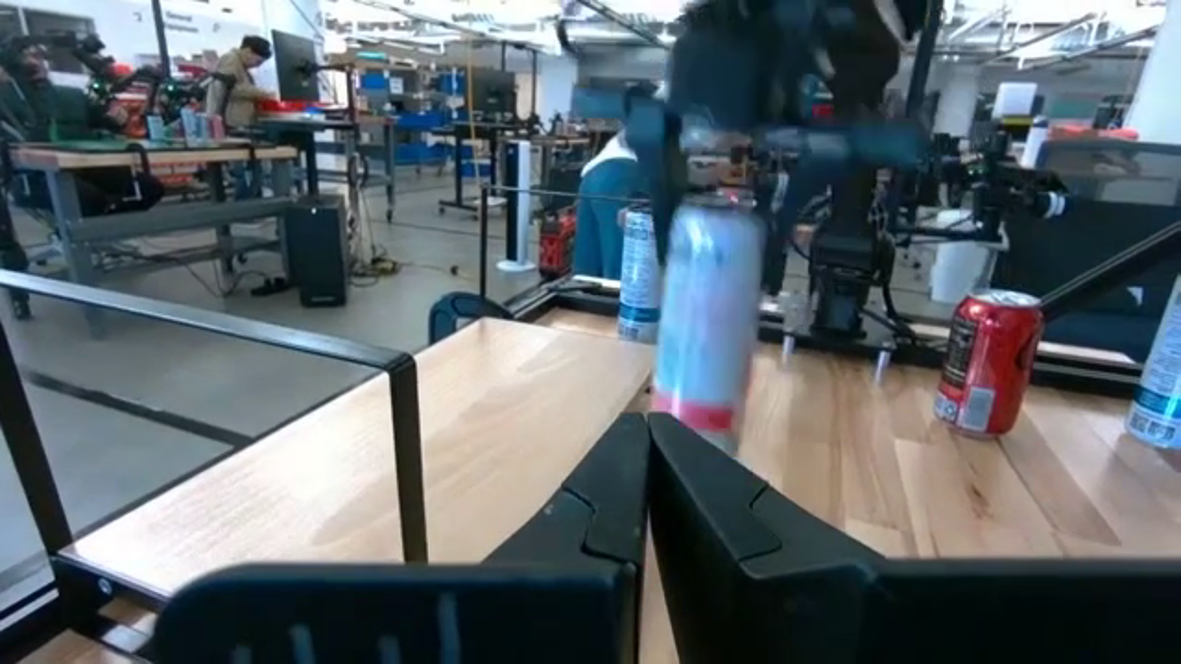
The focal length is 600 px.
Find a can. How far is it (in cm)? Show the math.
Location: (709, 314)
Edges: (660, 318), (757, 329)
Apparent span = √((757 − 660)² + (329 − 318)²) = 98 px
Real span ≈ 5.4 cm
Distance = focal length × real span ÷ apparent span = 600 × 5.4 ÷ 98 = 33.1 cm
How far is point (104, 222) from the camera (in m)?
2.85
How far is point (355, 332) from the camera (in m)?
3.10
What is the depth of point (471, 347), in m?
0.54
